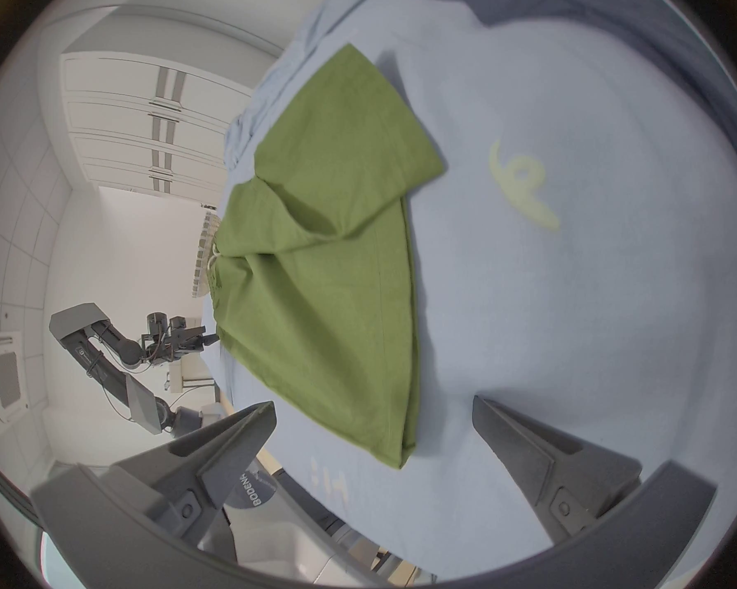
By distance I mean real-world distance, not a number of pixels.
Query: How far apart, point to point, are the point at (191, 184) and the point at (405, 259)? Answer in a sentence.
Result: I'd say 245.6cm.
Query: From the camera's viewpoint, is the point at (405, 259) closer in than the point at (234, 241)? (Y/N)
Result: Y
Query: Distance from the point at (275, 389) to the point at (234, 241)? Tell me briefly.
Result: Close to 20.2cm.
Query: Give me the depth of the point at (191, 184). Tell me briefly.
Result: 153.6cm, roughly.
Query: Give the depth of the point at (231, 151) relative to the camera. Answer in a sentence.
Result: I'd say 81.0cm.
